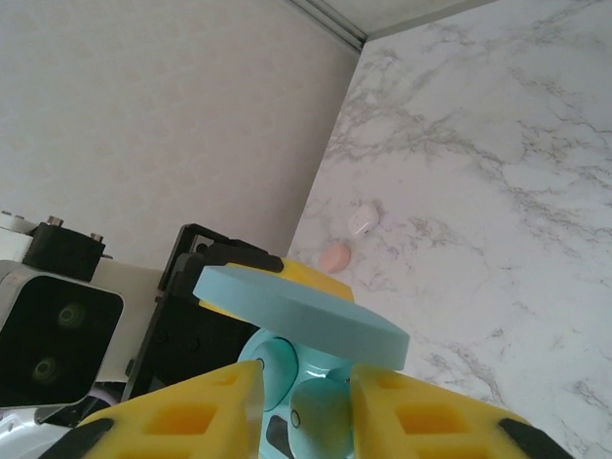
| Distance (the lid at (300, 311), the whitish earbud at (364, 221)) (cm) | 55.8 |
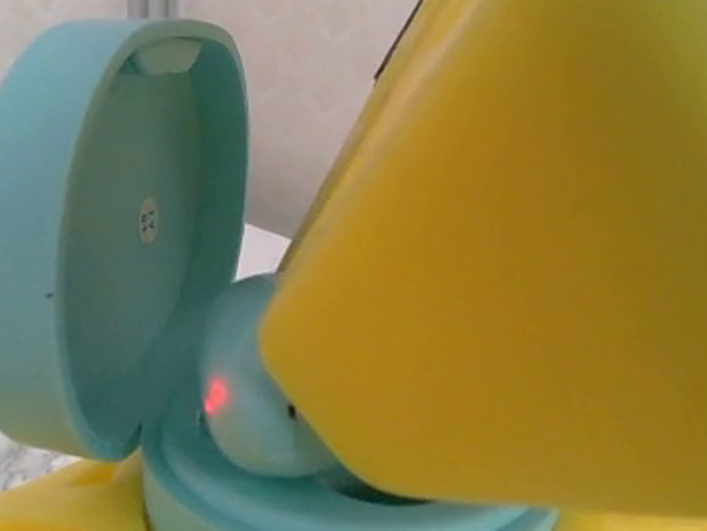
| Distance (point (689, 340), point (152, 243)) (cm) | 6.9 |
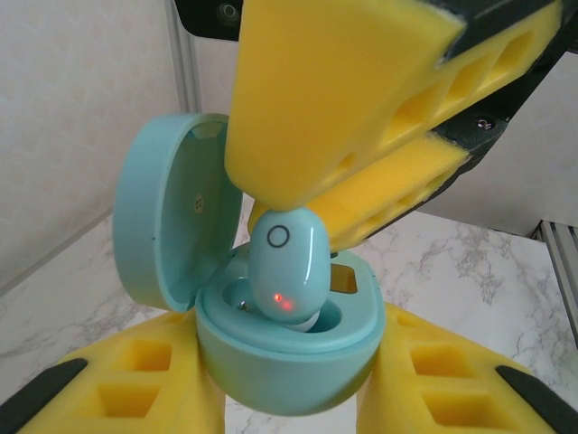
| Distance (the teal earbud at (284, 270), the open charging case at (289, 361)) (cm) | 1.6 |
